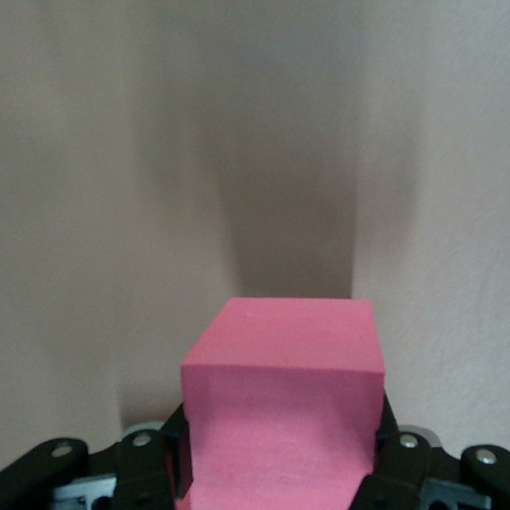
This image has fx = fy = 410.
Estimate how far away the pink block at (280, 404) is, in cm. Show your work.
Physical span: about 5.8 cm
Edge pixels: (185, 404), (381, 404)
Span in the image = 381 - 185 = 196 px
Distance from the camera = focal length * physical span / span in the image = 410 * 5.8 / 196 = 12.1 cm
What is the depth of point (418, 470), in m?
0.101
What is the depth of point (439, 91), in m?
0.191
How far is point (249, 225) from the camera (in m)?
0.222
